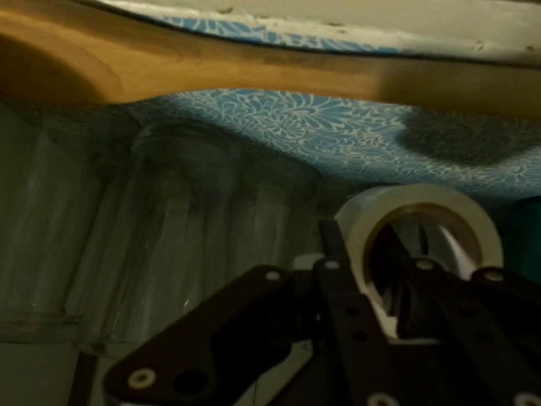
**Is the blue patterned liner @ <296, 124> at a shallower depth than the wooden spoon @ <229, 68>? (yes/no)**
No

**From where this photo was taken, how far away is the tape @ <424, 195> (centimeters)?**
16.1 cm.

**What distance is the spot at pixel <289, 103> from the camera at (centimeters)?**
The camera is 21.2 cm from the spot at pixel <289, 103>.

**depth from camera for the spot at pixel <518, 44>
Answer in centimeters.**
It's roughly 15.0 cm from the lens.

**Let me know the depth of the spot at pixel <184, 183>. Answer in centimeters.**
Roughly 26.0 cm from the viewpoint.

